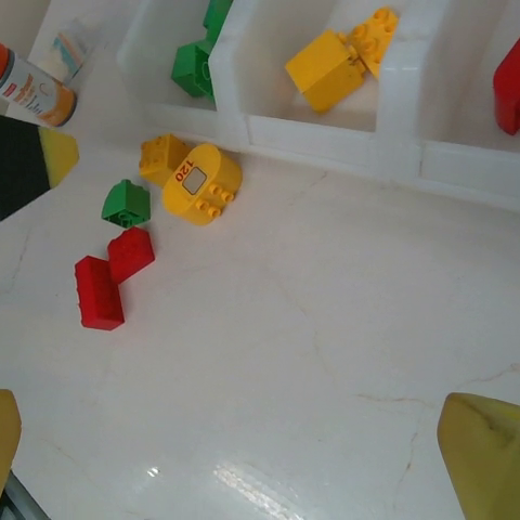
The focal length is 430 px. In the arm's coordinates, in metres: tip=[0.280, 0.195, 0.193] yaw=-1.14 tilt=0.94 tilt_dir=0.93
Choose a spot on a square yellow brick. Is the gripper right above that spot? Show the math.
Square yellow brick: pixel (325, 70)
Spot straight below the gripper: (407, 406)
Error right in the image: about -0.018 m
Error up in the image: about 0.211 m
Image right, in the arm's axes = (cos(yaw), sin(yaw)) = (cos(-1.14), sin(-1.14)) = (0.418, -0.909)
Image up, in the arm's axes = (-sin(yaw), cos(yaw)) = (0.909, 0.418)
Move = error right * image right + error up * image up = -0.018 * (0.418, -0.909) + 0.211 * (0.909, 0.418) = (0.184, 0.105) m
New position = tip + move = (0.280, 0.195) + (0.184, 0.105) = (0.464, 0.300) m
Distance to move = sqrt(0.184^2 + 0.105^2) = 0.212 m
Lined up (within 0.02 m)? 0.212 >= 0.02, so no
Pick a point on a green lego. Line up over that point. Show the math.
Green lego: pixel (128, 203)
Spot straight below the gripper: (407, 406)
Error right in the image: about -0.205 m
Error up in the image: about 0.167 m
Image right, in the arm's axes = (cos(yaw), sin(yaw)) = (cos(-1.14), sin(-1.14)) = (0.418, -0.909)
Image up, in the arm's axes = (-sin(yaw), cos(yaw)) = (0.909, 0.418)
Move = error right * image right + error up * image up = -0.205 * (0.418, -0.909) + 0.167 * (0.909, 0.418) = (0.066, 0.256) m
New position = tip + move = (0.280, 0.195) + (0.066, 0.256) = (0.346, 0.451) m
Distance to move = sqrt(0.066^2 + 0.256^2) = 0.264 m
Lined up already (within 0.02 m)? 0.264 >= 0.02, so no
